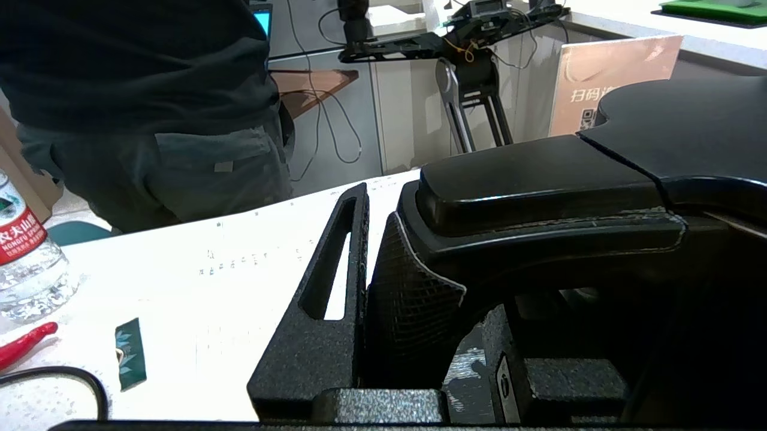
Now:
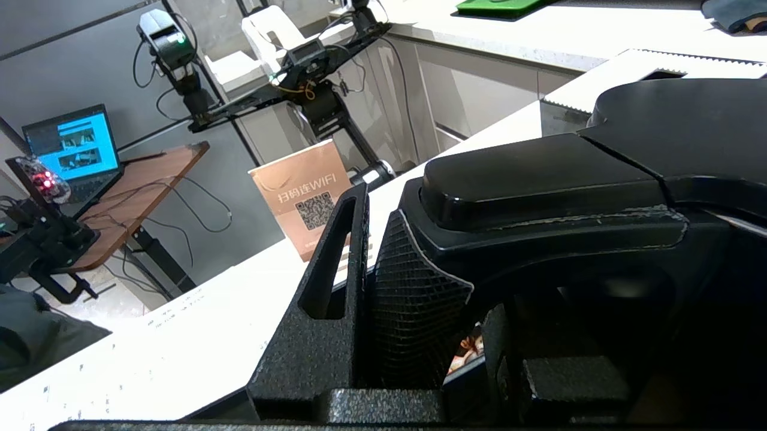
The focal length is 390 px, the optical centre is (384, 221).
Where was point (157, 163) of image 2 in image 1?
[304, 77]
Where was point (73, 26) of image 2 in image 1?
out of view
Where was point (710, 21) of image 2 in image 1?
out of view
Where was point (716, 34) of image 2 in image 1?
out of view
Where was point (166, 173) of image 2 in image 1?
[314, 87]
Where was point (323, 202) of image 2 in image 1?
hidden
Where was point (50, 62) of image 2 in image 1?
out of view
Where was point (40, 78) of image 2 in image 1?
out of view
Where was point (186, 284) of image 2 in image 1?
hidden
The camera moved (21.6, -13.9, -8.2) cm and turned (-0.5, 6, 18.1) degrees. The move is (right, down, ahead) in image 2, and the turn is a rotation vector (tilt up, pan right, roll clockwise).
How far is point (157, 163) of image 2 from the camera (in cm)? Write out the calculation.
Match in image 1: (304, 77)
Lens distortion: small
Without the rotation = (304, 77) rotated by (0.5, -6, -18.1) degrees = (217, 108)
Parallax in x = 217 - 157 = 60 px
Pixels from centre = 217 - 384 = -167 px
Depth = (focal length · move right - pixels from centre · move ahead) / parallax = (390 · 21.6 - (-167) · (-8.2)) / 60 = (8424 - 1369.4) / 60 = 7054.6 / 60 = 117.6 cm
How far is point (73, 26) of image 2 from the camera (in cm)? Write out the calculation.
Match in image 1: out of view, so can't triangulate
Depth by eye ≈ 168.8 cm
